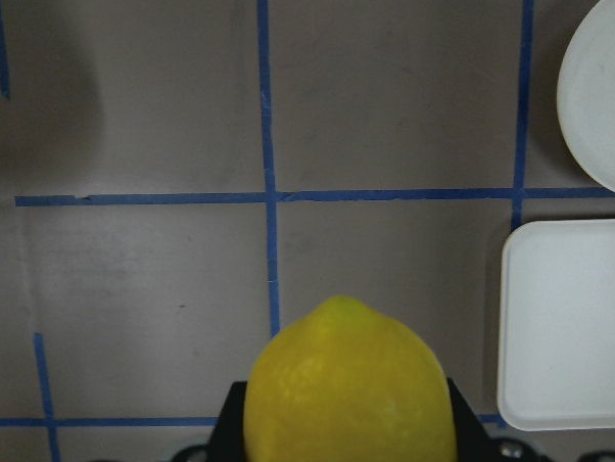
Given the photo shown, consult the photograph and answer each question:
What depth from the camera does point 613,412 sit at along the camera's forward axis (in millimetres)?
495

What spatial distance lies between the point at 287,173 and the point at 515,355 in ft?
0.98

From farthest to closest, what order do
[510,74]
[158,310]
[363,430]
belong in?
[158,310], [510,74], [363,430]

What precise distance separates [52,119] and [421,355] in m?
0.44

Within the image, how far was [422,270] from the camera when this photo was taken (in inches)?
18.50

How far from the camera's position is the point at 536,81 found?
1.417 feet

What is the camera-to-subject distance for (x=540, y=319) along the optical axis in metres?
0.48

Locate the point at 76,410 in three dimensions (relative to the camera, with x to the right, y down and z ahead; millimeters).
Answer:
(-249, 193, 508)

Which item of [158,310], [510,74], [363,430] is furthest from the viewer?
[158,310]

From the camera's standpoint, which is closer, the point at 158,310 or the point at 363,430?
the point at 363,430

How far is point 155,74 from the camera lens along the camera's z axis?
1.432ft

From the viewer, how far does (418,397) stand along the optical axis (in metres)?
0.12

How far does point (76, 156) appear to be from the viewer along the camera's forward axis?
0.45 meters

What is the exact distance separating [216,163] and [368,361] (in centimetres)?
35.5

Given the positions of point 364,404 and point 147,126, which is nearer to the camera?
point 364,404

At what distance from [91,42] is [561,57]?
429 mm

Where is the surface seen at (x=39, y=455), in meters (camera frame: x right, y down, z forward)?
(-0.296, 0.248, 0.519)

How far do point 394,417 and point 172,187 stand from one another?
0.38m

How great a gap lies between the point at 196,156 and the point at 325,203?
13.1 centimetres

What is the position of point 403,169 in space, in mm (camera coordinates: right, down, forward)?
(91, -59, 450)

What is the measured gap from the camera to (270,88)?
0.44 metres

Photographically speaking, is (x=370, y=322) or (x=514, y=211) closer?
(x=370, y=322)

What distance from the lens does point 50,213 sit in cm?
46.5
